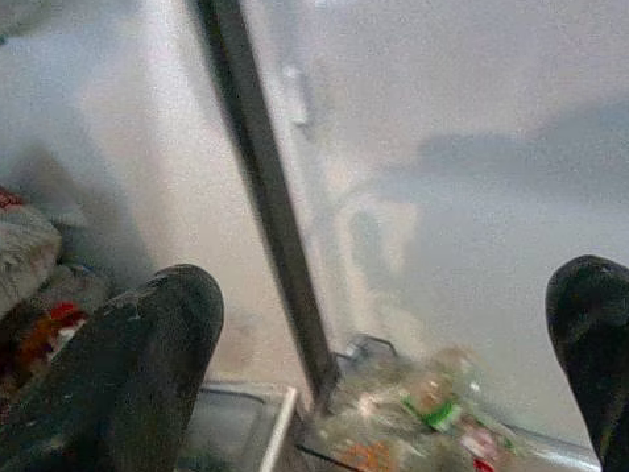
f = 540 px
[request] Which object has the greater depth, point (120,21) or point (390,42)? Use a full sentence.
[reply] Comparing point (390,42) and point (120,21), the more distant object is point (120,21).
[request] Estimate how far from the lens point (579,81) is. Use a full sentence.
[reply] Seen from the camera, point (579,81) lies at a depth of 24.7 centimeters.
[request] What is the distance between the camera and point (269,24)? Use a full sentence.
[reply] Point (269,24) appears at a camera distance of 30.3 centimeters.
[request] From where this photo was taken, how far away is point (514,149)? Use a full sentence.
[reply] Point (514,149) has a depth from the camera of 28.2 centimeters.
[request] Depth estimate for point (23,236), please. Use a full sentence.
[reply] Point (23,236) appears at a camera distance of 41.5 centimeters.
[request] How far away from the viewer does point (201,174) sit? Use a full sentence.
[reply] Measured from the camera, point (201,174) is 39.3 centimeters away.
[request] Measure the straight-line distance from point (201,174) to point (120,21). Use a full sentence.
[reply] Taking depth into account, point (201,174) and point (120,21) are 10.8 centimeters apart.
